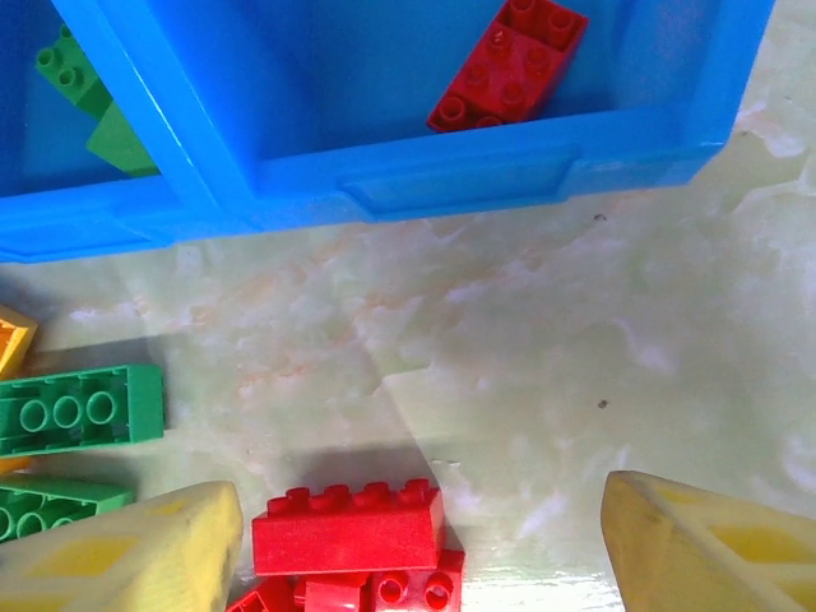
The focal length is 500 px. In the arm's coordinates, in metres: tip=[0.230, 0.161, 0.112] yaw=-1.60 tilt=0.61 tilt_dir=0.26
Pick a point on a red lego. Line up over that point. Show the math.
Red lego: pixel (347, 528)
Spot straight below the gripper: (473, 438)
Error right in the picture ≈ -0.040 m
Error up in the picture ≈ -0.025 m
Picture right, in the arm's axes = (cos(yaw), sin(yaw)) = (cos(-1.60), sin(-1.60)) = (-0.029, -1.000)
Picture up, in the arm's axes = (-sin(yaw), cos(yaw)) = (1.000, -0.029)
Move = error right * picture right + error up * picture up = -0.040 * (-0.029, -1.000) + (-0.025) * (1.000, -0.029) = (-0.024, 0.041) m
Goal = tip + move = (0.230, 0.161) + (-0.024, 0.041) = (0.206, 0.202) m
Length of the move = sqrt((-0.024)^2 + 0.041^2) = 0.048 m
Already lined up (within 0.02 m)? 0.048 >= 0.02, so no
